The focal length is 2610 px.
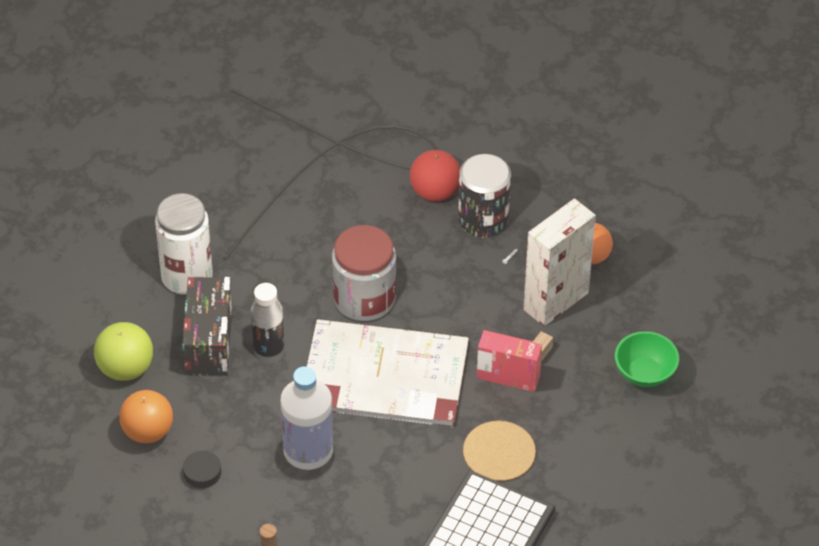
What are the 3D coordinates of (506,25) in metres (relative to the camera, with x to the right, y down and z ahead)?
(0.152, -0.390, 4.103)

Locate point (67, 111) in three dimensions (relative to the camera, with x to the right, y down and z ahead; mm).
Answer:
(-522, -247, 3983)

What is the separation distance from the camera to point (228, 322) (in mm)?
3668

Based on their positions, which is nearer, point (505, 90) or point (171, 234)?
point (171, 234)

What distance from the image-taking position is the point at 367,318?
3.721m

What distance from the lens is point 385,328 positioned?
3.707 meters

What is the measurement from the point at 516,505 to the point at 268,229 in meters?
0.606

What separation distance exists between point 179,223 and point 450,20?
26.90 inches

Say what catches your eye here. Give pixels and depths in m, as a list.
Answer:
- bowl (647,358): 3.687 m
- book (389,371): 3.659 m

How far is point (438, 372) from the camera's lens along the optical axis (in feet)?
12.004

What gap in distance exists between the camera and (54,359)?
3.686 meters

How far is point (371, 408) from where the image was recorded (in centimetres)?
361.9

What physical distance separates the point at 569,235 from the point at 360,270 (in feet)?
0.970

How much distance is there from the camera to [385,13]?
411.8 centimetres

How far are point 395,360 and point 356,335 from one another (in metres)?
0.071

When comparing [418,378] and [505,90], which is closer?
[418,378]

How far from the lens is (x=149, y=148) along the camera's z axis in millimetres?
3936
